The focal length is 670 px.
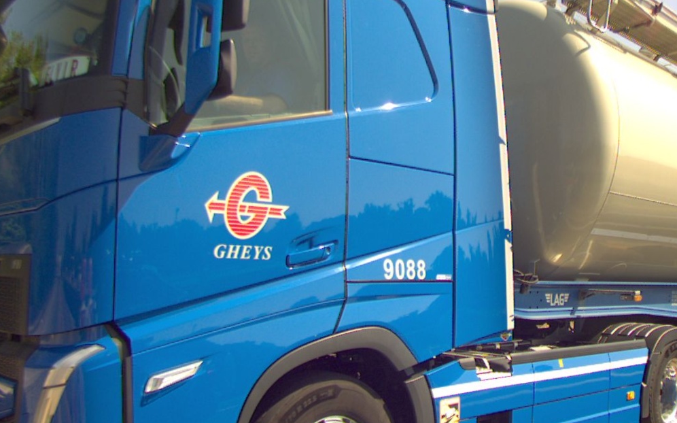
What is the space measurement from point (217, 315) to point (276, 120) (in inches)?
33.7

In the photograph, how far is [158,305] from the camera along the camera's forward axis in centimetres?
295

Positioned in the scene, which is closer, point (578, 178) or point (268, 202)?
point (268, 202)

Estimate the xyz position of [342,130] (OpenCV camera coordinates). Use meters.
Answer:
(0.02, -0.38, 3.39)

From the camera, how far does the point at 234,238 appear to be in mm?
3047

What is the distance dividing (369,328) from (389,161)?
2.79ft

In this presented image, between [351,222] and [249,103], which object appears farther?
[351,222]

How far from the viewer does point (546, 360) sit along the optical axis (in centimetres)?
437

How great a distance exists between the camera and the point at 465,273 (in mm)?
3927

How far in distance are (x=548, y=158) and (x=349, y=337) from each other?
2745mm

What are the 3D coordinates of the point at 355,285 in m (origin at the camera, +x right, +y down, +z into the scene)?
(0.09, 0.36, 3.41)

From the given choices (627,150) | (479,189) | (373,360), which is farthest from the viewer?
(627,150)

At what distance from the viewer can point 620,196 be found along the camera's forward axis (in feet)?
17.2

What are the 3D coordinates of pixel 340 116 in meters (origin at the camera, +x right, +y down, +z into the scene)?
(0.02, -0.50, 3.79)

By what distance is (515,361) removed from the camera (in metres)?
4.49

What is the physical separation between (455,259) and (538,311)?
1567mm

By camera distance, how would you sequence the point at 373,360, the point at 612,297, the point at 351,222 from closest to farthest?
the point at 351,222, the point at 373,360, the point at 612,297

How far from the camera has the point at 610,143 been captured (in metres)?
5.10

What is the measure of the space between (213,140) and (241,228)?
38 cm

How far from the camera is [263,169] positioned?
3.14 metres

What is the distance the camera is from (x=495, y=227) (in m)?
4.14

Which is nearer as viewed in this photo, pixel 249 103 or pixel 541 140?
pixel 249 103

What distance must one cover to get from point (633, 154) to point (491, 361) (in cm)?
204
